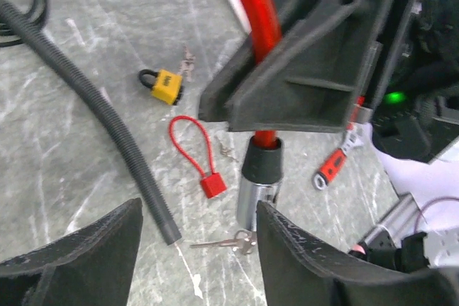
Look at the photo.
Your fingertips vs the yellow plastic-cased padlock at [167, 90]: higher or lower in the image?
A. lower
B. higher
A
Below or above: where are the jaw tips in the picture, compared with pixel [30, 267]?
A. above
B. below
A
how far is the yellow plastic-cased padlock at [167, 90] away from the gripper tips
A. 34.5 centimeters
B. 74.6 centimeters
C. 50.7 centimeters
A
